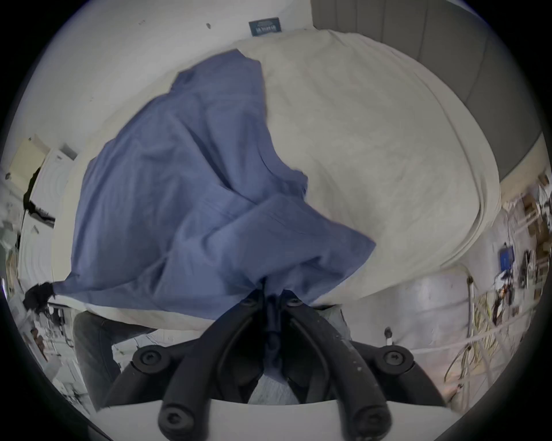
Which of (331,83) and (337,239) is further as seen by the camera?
(331,83)

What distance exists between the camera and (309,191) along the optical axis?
15.0cm

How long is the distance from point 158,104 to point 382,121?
444 mm

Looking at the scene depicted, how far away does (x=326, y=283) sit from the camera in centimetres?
12.2

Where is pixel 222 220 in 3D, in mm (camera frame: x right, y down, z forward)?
(-50, -1, 148)

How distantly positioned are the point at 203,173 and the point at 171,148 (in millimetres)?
91

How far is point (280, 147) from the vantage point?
16.7cm

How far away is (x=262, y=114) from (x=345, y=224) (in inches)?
6.69

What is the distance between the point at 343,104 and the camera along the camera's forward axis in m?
0.172

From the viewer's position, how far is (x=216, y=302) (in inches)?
5.02

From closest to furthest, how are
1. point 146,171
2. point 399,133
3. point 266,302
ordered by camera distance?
1. point 266,302
2. point 399,133
3. point 146,171

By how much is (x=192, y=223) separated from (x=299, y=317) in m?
0.132

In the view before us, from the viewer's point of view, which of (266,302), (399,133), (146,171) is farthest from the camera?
(146,171)

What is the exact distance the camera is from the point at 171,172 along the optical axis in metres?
0.179

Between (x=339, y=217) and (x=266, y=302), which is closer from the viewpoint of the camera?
(x=266, y=302)

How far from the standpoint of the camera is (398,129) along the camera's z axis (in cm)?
14.8

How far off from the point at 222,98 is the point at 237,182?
6.70 inches

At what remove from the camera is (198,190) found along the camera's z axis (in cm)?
16.4

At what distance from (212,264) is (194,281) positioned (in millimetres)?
26

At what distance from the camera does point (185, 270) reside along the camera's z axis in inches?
5.35

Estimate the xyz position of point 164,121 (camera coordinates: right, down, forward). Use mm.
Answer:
(-207, -185, 220)

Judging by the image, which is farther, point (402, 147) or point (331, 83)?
point (331, 83)

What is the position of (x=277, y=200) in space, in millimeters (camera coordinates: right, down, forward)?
(2, -18, 143)
